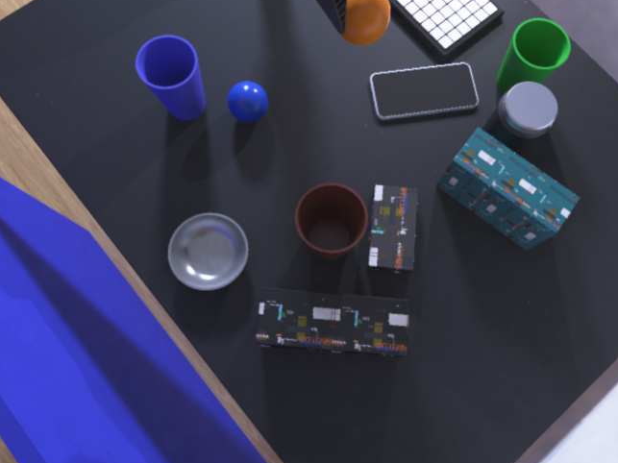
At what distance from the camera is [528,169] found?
0.646 metres

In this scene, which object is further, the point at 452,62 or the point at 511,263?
the point at 452,62

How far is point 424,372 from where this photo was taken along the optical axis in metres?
0.676

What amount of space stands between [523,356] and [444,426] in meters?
0.140

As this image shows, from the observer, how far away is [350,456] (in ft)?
2.136

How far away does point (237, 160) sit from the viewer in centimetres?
75.4

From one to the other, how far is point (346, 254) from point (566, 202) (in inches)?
11.40

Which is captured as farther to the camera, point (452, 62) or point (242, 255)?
point (452, 62)

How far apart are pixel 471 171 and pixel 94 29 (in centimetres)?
59.9

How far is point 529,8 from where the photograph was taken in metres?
0.816

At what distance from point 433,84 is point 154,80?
40.0 cm

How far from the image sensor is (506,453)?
0.649 meters

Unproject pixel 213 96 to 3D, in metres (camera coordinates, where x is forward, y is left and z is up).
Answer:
(0.780, 0.140, 0.199)

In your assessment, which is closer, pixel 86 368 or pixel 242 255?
pixel 242 255

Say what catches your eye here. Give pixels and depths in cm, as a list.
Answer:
- jar [522,116]: 64.8 cm
- phone [423,91]: 77.1 cm
- ball [247,102]: 71.8 cm
- box [506,191]: 63.9 cm

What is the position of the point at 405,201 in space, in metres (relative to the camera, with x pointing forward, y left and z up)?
(0.706, -0.131, 0.041)

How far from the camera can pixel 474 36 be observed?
0.793 m

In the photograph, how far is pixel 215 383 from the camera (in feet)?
4.642
